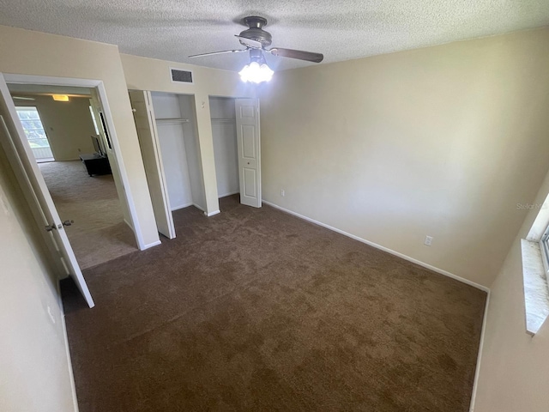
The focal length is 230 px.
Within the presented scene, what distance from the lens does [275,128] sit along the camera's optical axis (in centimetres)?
405

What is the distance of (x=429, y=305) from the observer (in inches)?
90.4

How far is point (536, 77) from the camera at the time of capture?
185cm

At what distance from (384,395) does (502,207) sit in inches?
80.9

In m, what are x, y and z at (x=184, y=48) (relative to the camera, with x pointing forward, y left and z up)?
(2.51, 1.00, 1.76)

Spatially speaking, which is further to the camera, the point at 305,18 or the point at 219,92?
the point at 219,92

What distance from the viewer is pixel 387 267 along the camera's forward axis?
2.87 meters

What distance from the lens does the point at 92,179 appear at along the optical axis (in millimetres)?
6574

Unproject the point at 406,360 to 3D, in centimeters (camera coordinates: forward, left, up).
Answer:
(178, -104, -123)

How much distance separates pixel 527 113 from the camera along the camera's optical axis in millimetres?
1932

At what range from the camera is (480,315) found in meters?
2.19

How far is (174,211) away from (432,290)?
4271mm

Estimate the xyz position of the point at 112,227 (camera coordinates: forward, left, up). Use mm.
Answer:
(3855, 2770, -360)

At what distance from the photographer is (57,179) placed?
6.43 m

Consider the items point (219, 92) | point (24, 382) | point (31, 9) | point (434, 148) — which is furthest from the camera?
point (219, 92)

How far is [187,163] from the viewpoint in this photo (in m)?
4.45

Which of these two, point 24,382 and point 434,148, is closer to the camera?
point 24,382

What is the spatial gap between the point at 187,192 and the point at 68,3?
3.33m

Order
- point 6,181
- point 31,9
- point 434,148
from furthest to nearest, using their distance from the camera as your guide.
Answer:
point 434,148, point 6,181, point 31,9

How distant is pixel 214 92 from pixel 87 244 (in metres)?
3.04

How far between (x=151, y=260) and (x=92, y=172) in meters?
5.84

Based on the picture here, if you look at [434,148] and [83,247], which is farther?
[83,247]

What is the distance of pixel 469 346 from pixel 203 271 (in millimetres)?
2691
